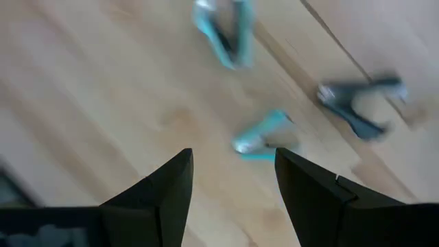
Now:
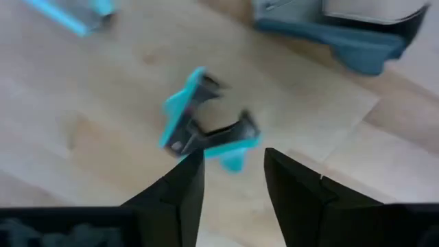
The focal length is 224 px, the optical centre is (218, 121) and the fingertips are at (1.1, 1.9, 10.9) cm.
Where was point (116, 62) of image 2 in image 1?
[231, 87]
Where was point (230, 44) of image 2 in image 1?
[301, 104]
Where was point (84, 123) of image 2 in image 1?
[184, 113]
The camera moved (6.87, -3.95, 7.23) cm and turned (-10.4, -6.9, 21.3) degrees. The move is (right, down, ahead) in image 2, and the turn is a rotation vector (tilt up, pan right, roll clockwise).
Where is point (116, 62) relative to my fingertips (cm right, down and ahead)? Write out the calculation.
Match in image 1: (231, 87)
Lens distortion: small
With the camera's turn undone = (231, 87) rotated by (10.4, 6.9, -21.3) degrees = (237, 36)
Parallax in x = 237 - 116 = 121 px
Pixels from centre = 237 - 218 = 19 px
Depth = (focal length * move right - pixels from centre * move ahead) / parallax = (224 * 6.87 - 19 * 7.23) / 121 = (1538.88 - 137.37) / 121 = 1401.51 / 121 = 11.6 cm
Right of the camera = (x - centre x) * depth / focal length = (116 - 218) * 11.6 / 224 = -5.3 cm
Down from the camera = (y - centre y) * depth / focal length = (62 - 121) * 11.6 / 224 = -3.1 cm
Offset = (right, down, depth) - fingertips = (-5.3, -3.1, 11.6) - (1.1, 1.9, 10.9) = (-6.4, -5.0, 0.7) cm
If I closed now, would that point be between the fingertips? no
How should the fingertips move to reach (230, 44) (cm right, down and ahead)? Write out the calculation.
Match in image 1: (301, 104)
Lens distortion: small
With the camera's turn undone = (301, 104) rotated by (10.4, 6.9, -21.3) degrees = (316, 23)
Parallax in x = 316 - 230 = 86 px
Pixels from centre = 316 - 218 = 98 px
Depth = (focal length * move right - pixels from centre * move ahead) / parallax = (224 * 6.87 - 98 * 7.23) / 86 = (1538.88 - 708.54) / 86 = 830.34 / 86 = 9.7 cm
Right of the camera = (x - centre x) * depth / focal length = (230 - 218) * 9.7 / 224 = 0.5 cm
Down from the camera = (y - centre y) * depth / focal length = (44 - 121) * 9.7 / 224 = -3.3 cm
Offset = (right, down, depth) - fingertips = (0.5, -3.3, 9.7) - (1.1, 1.9, 10.9) = (-0.6, -5.2, -1.2) cm
If I closed now, would that point be between the fingertips? no
